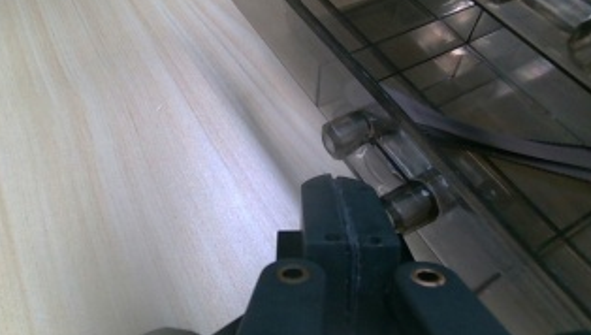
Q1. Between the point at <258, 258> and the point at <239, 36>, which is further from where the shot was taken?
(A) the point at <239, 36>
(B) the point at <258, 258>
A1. A

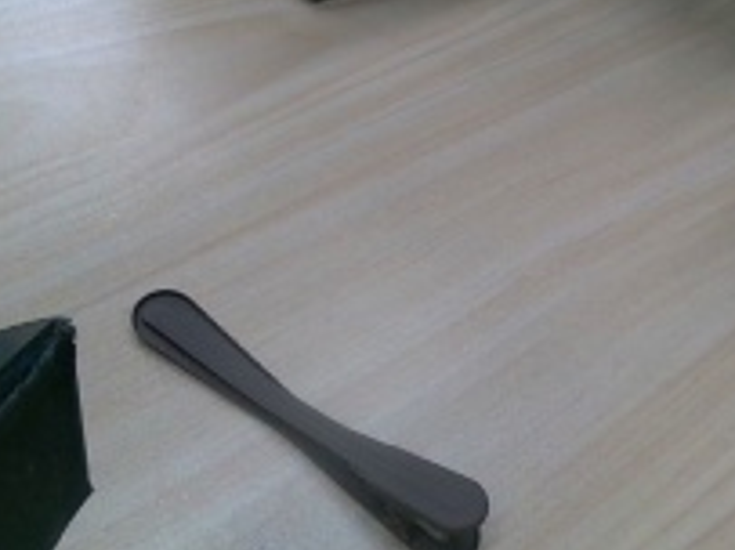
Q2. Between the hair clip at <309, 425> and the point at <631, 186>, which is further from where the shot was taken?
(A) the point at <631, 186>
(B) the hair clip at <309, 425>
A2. A

